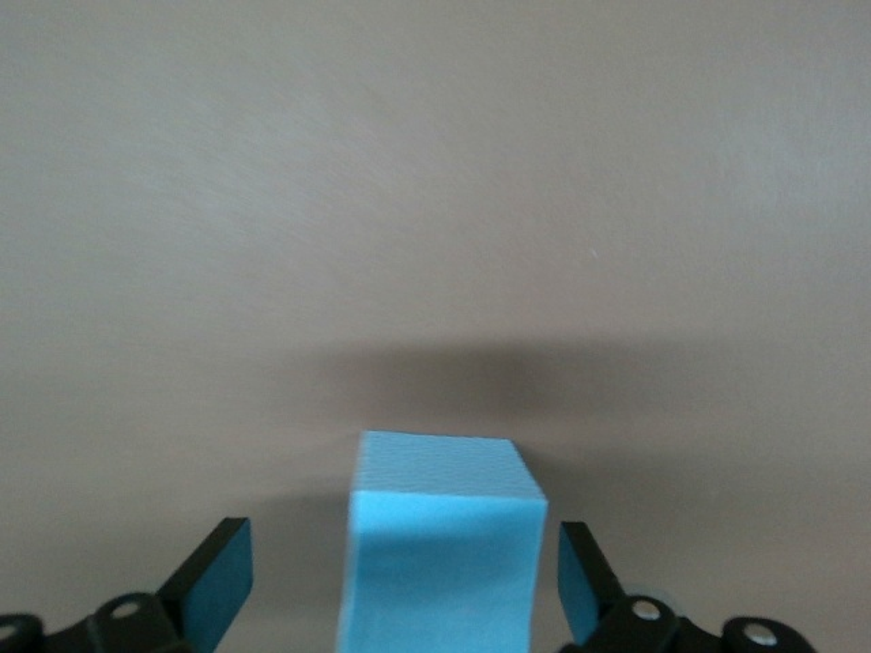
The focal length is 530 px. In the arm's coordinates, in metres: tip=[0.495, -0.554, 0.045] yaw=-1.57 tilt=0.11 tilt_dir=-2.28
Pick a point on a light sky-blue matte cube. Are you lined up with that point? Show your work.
Light sky-blue matte cube: pixel (438, 546)
Spot straight below the gripper: (406, 531)
Offset right in the picture ~ 0.009 m
Offset up in the picture ~ 0.002 m
Picture right, in the arm's axes = (cos(yaw), sin(yaw)) = (cos(-1.57), sin(-1.57)) = (0.001, -1.000)
Picture up, in the arm's axes = (-sin(yaw), cos(yaw)) = (1.000, 0.001)
Move = offset right * picture right + offset up * picture up = 0.009 * (0.001, -1.000) + 0.002 * (1.000, 0.001) = (0.002, -0.009) m
Goal = tip + move = (0.495, -0.554) + (0.002, -0.009) = (0.497, -0.563) m
Distance to move = sqrt(0.002**2 + (-0.009)**2) = 0.009 m
Lined up (within 0.02 m)? 0.009 < 0.02, so yes
